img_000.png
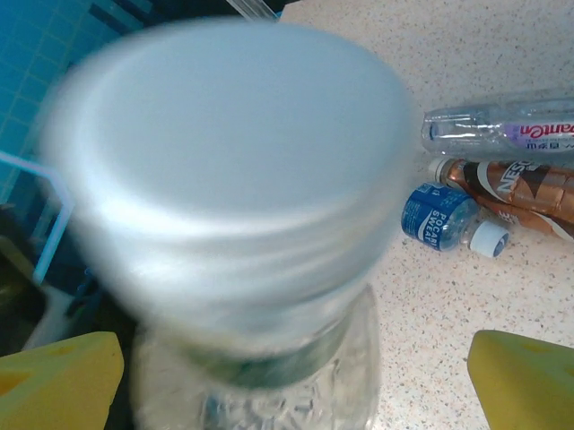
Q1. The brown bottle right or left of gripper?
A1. right

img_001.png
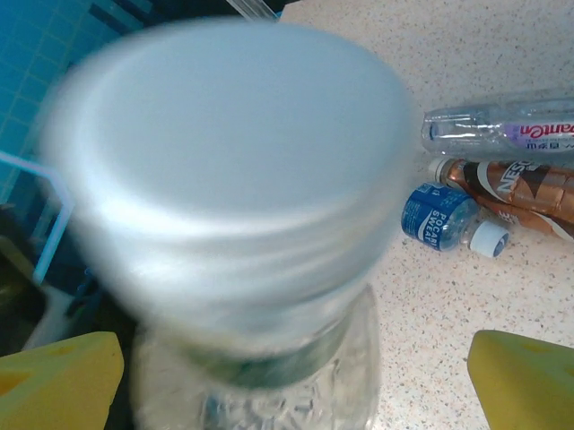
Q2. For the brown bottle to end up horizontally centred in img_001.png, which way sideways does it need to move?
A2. left

